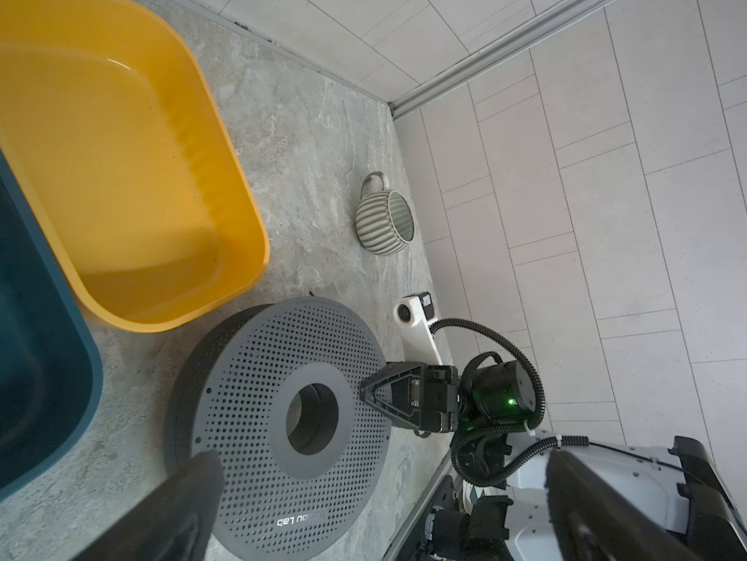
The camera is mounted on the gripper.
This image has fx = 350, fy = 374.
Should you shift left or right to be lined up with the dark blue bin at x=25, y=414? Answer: Left.
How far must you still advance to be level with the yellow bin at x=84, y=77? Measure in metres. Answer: ~0.283 m.
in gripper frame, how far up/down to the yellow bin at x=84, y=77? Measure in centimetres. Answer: Up: 9.3 cm.
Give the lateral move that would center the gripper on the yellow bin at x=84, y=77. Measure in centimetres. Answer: Left: 25.6 cm.
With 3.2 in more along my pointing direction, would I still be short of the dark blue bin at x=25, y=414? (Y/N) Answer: Y.
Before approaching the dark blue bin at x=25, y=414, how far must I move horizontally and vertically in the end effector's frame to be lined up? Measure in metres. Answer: Left: 0.236 m, then down: 0.096 m.
